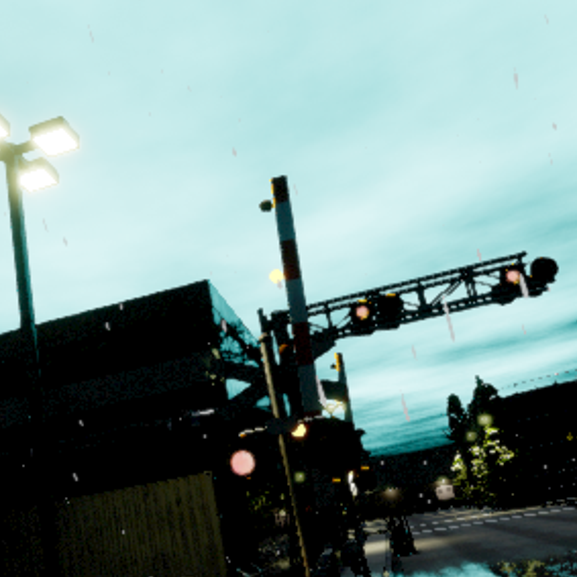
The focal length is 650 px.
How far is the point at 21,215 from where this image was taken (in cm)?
1101

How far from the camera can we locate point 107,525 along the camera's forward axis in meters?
15.7

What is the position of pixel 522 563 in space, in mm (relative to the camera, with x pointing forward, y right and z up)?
(24608, 8391, -10301)

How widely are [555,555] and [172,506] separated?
16.9 m

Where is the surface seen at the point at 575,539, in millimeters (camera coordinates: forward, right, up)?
(30599, 12621, -11535)

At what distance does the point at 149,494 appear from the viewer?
51.9ft

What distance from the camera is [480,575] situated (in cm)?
2298

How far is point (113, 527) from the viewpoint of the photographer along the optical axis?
15671 millimetres

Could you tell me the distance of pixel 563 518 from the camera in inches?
1793

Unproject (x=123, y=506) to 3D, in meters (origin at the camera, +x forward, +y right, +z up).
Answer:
(15.81, -4.29, -5.67)

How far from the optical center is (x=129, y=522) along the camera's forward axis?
51.3 feet

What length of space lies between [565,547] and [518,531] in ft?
45.7

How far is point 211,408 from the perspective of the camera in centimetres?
1990

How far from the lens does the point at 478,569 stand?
2478 cm
